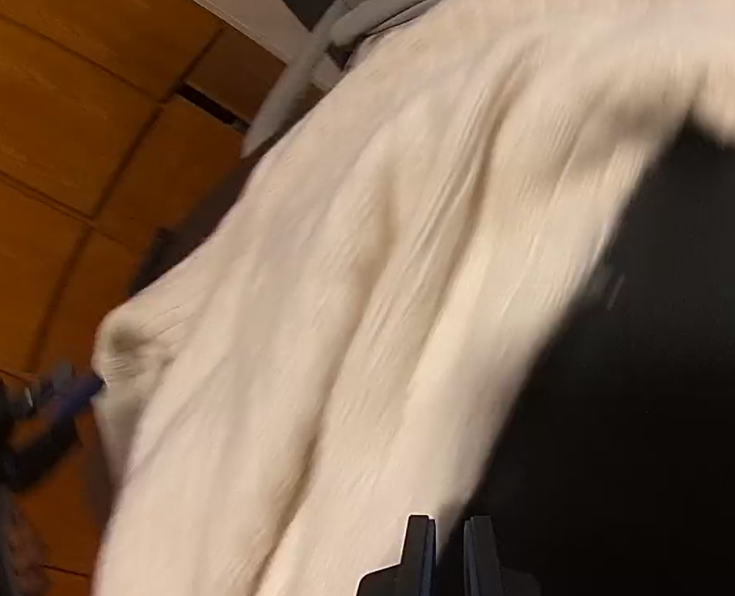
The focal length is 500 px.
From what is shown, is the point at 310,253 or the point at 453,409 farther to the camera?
the point at 310,253

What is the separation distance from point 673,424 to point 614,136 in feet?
0.328

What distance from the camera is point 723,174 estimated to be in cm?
13.3

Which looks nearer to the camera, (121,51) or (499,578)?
(499,578)

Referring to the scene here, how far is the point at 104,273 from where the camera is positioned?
3.494ft

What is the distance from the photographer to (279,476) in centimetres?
18.1

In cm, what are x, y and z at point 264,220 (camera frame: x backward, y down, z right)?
(-39.6, -6.4, -8.3)

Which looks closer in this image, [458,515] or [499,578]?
[499,578]

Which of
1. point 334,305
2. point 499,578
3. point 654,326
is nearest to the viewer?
point 499,578

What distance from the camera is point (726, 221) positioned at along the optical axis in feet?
0.412

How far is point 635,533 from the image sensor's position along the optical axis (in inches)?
4.10

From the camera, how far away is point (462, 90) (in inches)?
7.12

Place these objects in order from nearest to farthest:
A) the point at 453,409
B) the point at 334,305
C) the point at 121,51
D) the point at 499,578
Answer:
the point at 499,578
the point at 453,409
the point at 334,305
the point at 121,51

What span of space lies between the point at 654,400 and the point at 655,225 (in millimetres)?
61

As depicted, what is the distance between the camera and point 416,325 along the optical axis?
0.170 metres

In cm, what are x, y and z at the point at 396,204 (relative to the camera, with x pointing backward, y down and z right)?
(-18.1, -3.4, 1.0)

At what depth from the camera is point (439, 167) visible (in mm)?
175

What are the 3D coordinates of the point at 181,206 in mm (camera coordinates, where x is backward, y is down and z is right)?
(-1203, -247, -475)

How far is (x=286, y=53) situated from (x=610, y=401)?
5.332 feet

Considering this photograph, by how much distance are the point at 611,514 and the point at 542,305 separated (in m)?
0.068

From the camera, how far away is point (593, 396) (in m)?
0.133

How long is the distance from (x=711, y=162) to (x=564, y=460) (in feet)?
0.377
